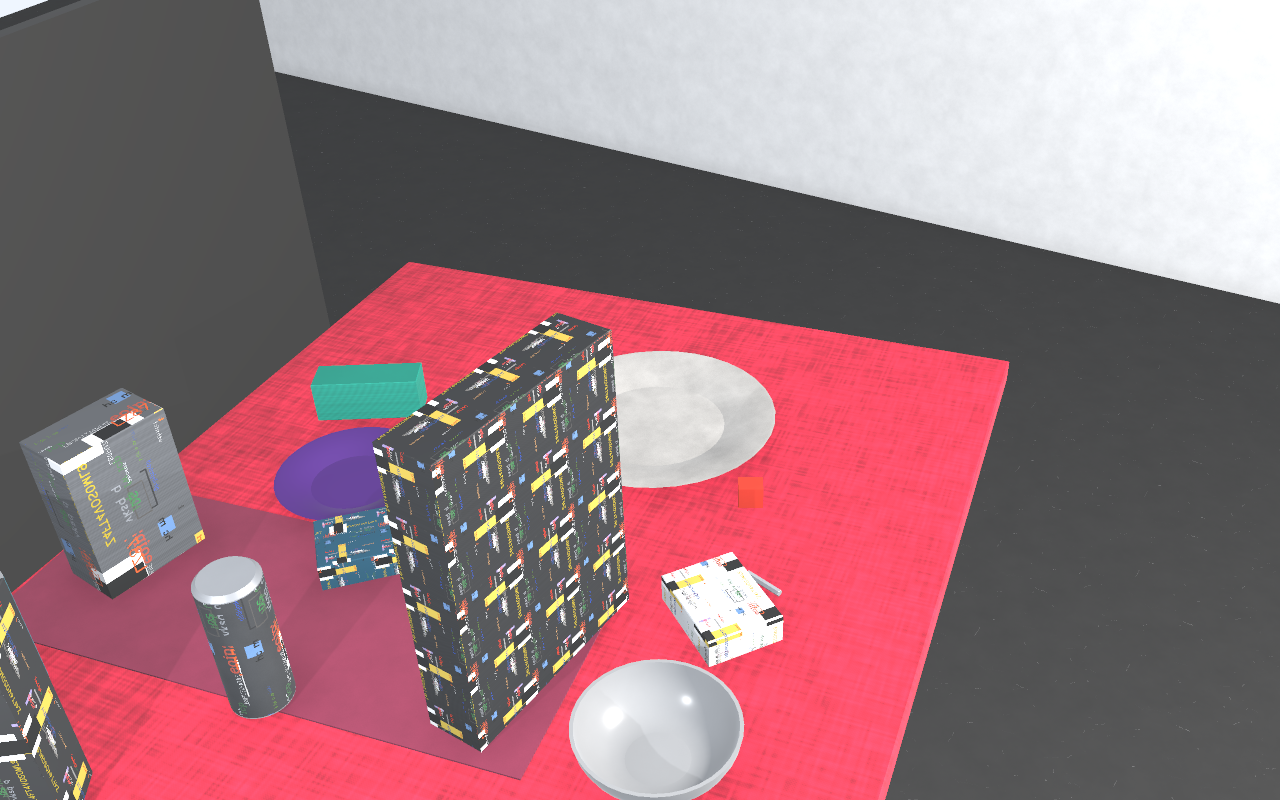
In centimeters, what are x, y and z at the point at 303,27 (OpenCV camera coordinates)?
(-129.0, -142.8, 455.7)

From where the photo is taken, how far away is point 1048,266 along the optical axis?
124.20 inches

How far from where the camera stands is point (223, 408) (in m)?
1.585

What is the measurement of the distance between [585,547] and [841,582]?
0.822 feet

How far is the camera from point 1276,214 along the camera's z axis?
2849 millimetres

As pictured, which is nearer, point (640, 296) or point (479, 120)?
point (640, 296)

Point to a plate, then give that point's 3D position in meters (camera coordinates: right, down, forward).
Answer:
(332,475), at (-0.316, 0.078, 1.222)

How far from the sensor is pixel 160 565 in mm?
1118

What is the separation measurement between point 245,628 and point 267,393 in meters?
0.512

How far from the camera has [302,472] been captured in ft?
3.996

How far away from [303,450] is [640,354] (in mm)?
389

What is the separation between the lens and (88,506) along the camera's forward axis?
40.72 inches

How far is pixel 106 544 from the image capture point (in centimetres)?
106.1

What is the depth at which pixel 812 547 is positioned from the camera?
1.107 m

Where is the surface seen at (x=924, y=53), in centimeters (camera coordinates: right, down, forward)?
(75.7, -92.2, 316.4)

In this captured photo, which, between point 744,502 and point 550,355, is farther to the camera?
point 744,502

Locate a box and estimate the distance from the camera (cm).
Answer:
(354, 548), 108.7 cm

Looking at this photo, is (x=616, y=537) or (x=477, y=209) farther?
(x=477, y=209)

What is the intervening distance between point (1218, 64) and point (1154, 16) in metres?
0.184
